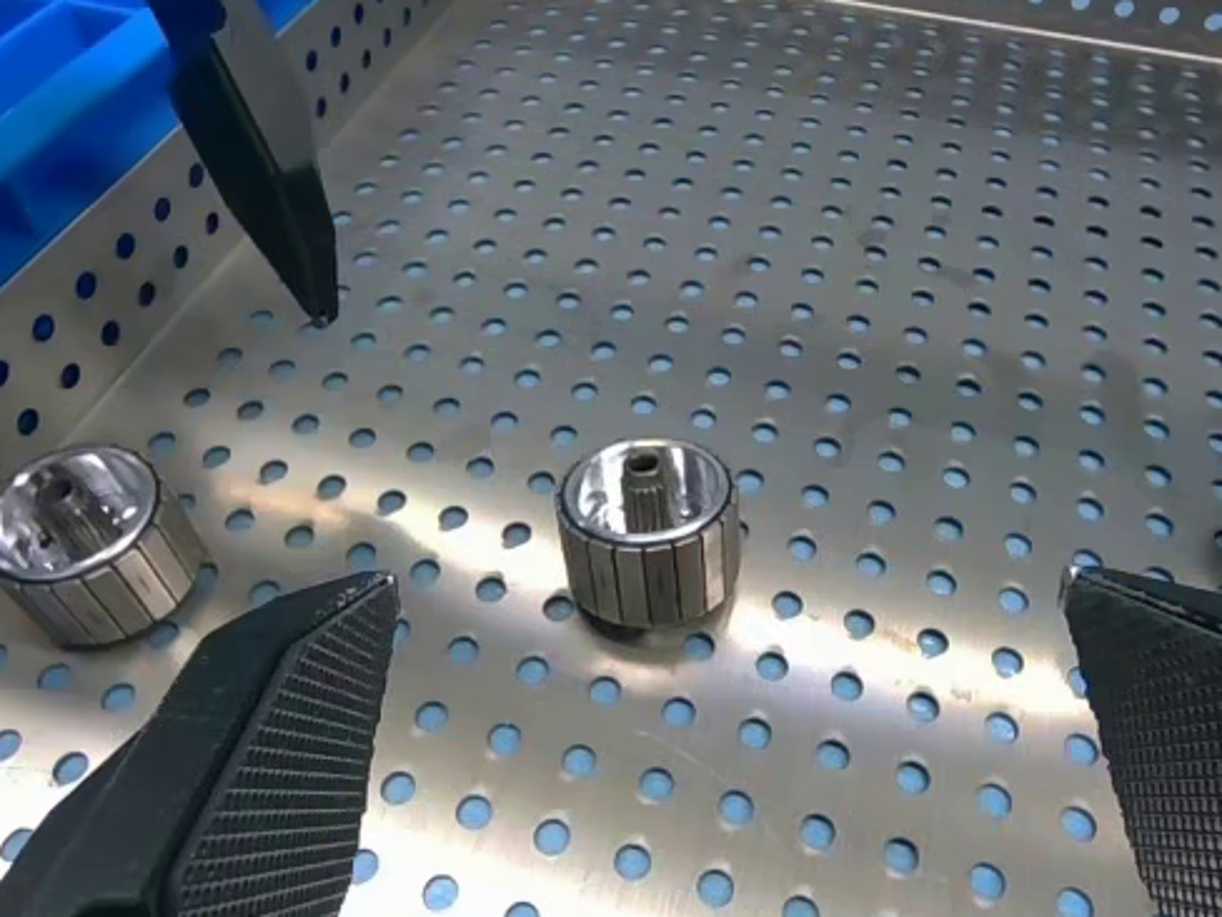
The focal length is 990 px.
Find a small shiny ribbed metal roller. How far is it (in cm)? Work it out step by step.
Location: (88, 539)
Endpoints: (21, 471), (165, 615)
Size in pixels = √((165 - 21)² + (615 - 471)²) = 204 px
True size ≈ 4.2 cm
Distance from the camera = focal length · true size / size in pixels = 990 · 4.2 / 204 = 20.4 cm
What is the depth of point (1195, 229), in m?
0.321
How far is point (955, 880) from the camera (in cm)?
18.7
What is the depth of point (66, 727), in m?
0.203
